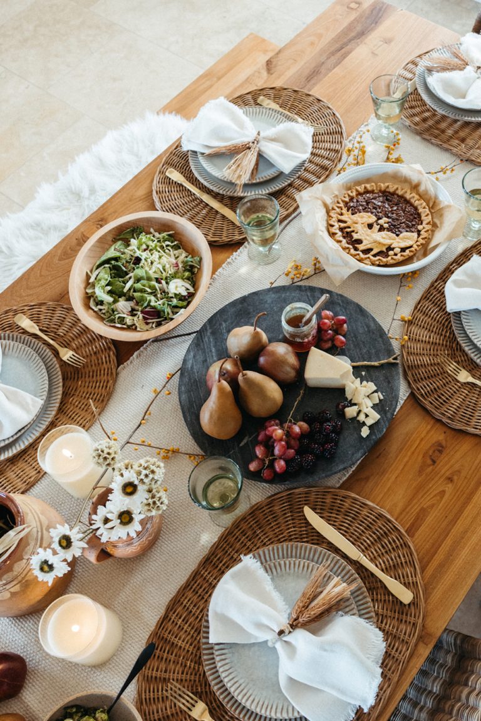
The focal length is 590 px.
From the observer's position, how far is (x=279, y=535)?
3.54 feet

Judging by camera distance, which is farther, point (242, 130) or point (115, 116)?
point (115, 116)

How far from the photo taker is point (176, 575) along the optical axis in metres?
1.09

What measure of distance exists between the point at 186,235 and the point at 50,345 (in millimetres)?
407

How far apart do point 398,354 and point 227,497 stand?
1.53ft

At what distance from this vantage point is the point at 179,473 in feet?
3.90

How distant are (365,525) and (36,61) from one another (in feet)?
11.0

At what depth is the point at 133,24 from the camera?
3.46 meters

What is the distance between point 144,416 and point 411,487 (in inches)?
22.1

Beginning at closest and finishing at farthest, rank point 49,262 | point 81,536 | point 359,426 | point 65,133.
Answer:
1. point 81,536
2. point 359,426
3. point 49,262
4. point 65,133

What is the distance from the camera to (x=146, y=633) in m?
1.04

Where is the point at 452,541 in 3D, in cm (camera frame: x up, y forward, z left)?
(-33, 106, -38)

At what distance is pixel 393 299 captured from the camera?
1.33 metres

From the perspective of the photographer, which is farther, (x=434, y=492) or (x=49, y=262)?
(x=49, y=262)

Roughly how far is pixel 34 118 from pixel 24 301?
2.11 meters

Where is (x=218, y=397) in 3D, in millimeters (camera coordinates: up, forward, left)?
(-68, 1078, 40)

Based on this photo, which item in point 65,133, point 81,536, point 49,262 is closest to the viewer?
point 81,536

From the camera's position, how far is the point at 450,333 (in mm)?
1244

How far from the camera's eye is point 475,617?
1758mm

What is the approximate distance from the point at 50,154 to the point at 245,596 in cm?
270

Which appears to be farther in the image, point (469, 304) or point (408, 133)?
point (408, 133)

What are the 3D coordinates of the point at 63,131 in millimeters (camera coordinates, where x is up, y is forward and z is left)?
(1201, 3088, 927)

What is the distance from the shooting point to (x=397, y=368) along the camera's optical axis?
119 centimetres
